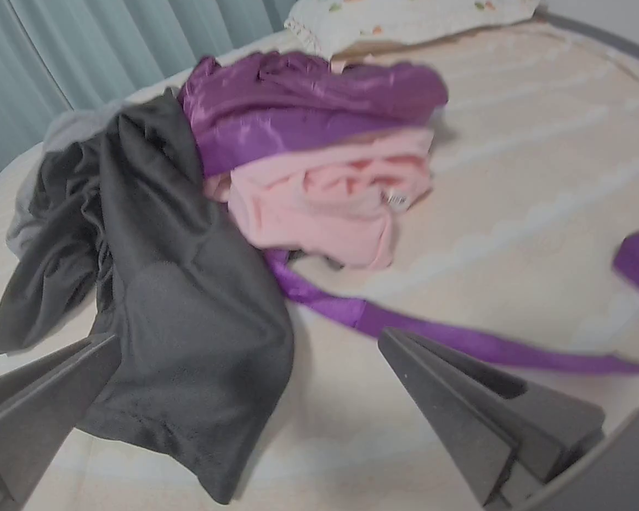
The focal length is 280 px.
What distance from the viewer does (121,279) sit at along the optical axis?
0.564 feet

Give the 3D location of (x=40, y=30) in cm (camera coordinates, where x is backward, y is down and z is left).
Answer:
(-64.5, -105.8, 131.2)

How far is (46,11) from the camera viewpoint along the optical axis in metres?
0.595

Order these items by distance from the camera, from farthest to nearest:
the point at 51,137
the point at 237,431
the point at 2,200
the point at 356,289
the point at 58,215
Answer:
the point at 2,200 → the point at 51,137 → the point at 58,215 → the point at 356,289 → the point at 237,431

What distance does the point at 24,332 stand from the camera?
0.531 ft

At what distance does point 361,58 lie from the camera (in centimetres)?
39.4

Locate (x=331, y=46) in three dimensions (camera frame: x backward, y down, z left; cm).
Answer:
(-38.6, -32.8, -3.7)

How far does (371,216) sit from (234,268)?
87 mm

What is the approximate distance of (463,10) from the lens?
14.42 inches

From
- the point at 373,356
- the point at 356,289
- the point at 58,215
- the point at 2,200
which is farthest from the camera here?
the point at 2,200

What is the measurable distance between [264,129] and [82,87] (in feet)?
5.152

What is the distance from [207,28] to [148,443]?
1431mm

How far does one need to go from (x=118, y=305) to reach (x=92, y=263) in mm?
66

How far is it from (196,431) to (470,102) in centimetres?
35.2

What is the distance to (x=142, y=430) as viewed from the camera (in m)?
0.121

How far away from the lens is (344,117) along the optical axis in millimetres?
190

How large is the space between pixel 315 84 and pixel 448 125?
13.4 centimetres

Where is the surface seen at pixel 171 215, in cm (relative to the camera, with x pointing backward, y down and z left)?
(-18.5, -2.7, 10.6)

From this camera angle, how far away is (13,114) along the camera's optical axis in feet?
2.904

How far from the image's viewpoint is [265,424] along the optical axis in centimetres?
12.7

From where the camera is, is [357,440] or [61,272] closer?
[357,440]

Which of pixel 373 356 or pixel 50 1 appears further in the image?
pixel 50 1

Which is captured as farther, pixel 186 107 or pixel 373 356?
pixel 186 107
